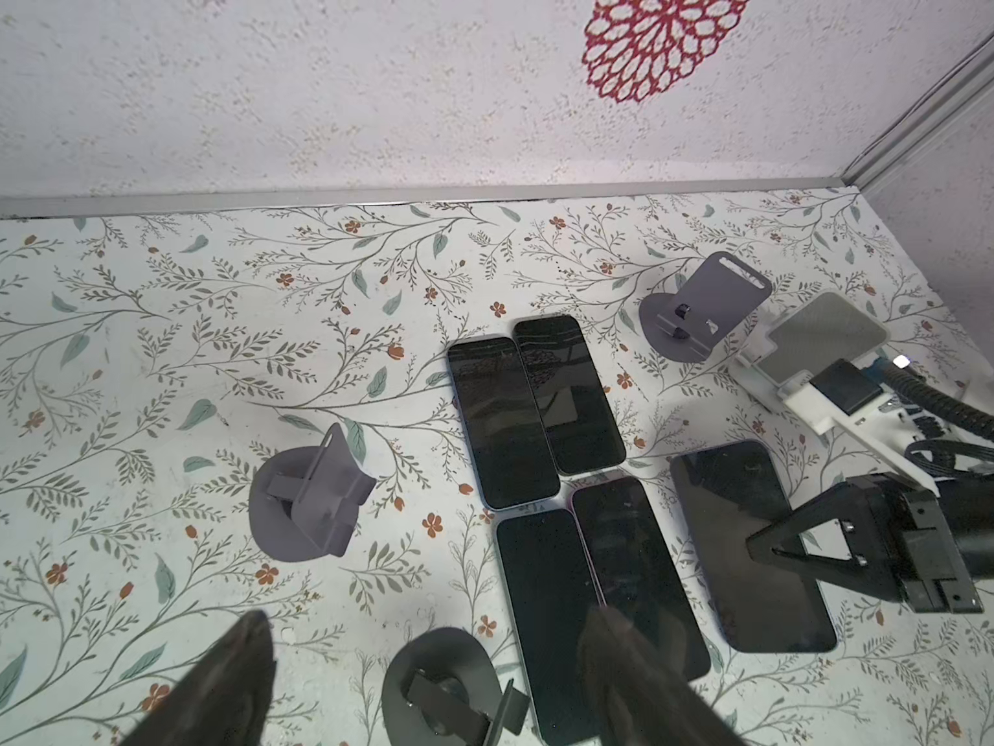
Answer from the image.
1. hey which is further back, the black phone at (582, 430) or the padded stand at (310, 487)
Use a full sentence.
For the black phone at (582, 430) versus the padded stand at (310, 487), the deeper object is the black phone.
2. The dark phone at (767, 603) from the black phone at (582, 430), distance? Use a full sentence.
The segment joining the dark phone at (767, 603) and the black phone at (582, 430) has a length of 19.4cm.
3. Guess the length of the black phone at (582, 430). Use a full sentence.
The object referred to as the black phone at (582, 430) is roughly 14.6cm long.
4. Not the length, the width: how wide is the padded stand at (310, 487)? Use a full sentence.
To grasp the padded stand at (310, 487), the gripper must open about 9.5cm.
